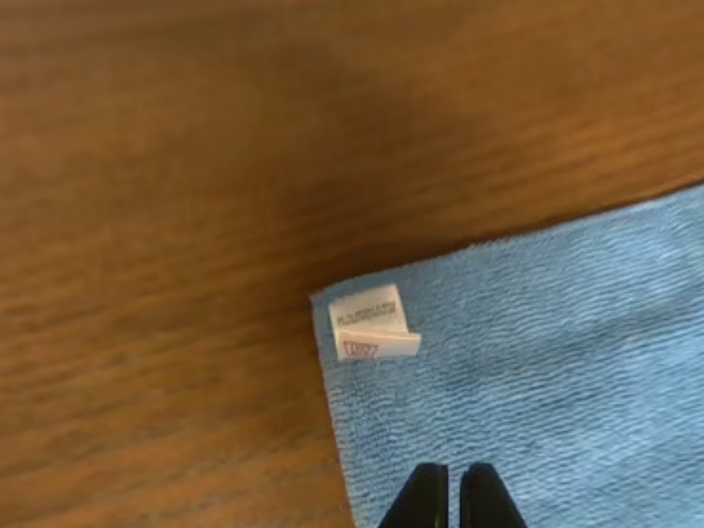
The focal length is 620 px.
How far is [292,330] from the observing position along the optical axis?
194mm

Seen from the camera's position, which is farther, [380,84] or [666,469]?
[380,84]

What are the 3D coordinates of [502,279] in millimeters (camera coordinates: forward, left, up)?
(192, -48, -5)

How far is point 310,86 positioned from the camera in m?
0.214

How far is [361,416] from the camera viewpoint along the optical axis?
0.180m

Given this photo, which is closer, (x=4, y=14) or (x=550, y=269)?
(x=550, y=269)

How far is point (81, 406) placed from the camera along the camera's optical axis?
192mm

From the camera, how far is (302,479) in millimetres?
184

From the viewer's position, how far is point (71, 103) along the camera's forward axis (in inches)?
8.48

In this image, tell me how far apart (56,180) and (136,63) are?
0.151 ft

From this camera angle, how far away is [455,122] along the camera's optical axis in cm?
20.9

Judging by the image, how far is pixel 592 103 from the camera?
0.688 ft

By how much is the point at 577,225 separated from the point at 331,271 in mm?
81

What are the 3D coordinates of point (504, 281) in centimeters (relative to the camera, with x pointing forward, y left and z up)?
(19.2, -4.9, -0.5)

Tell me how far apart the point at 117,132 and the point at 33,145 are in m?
0.025

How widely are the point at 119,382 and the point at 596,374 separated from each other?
143 millimetres

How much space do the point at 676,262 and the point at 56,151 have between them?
0.665 ft

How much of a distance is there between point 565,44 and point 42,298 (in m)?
0.191

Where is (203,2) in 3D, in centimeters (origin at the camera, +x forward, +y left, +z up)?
(22.3, 5.0, 8.9)

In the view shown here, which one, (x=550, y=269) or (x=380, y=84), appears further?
(x=380, y=84)

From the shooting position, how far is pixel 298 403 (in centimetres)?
18.9
